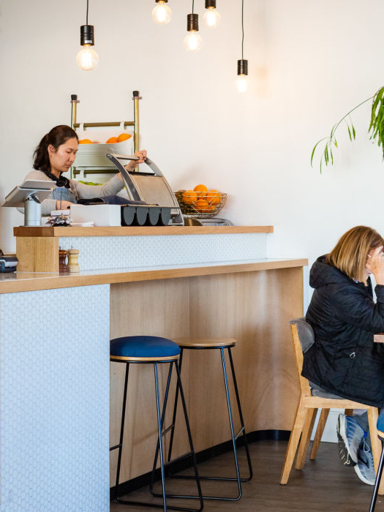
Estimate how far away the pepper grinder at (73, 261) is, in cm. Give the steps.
Endpoints: (73, 248), (73, 272)
Real size ≈ 9.8 cm
Apparent size = 272 − 248 = 24 px
Focal length ≈ 870 px
Distance from the camera = focal length × real size ÷ apparent size = 870 × 9.8 ÷ 24 = 355.2 cm
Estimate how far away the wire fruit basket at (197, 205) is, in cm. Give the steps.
Endpoints: (176, 197), (227, 198)
Real size ≈ 29.6 cm
Apparent size = √((227 − 176)² + (198 − 197)²) = 51 px
Distance from the camera = focal length × real size ÷ apparent size = 870 × 29.6 ÷ 51 = 504.9 cm
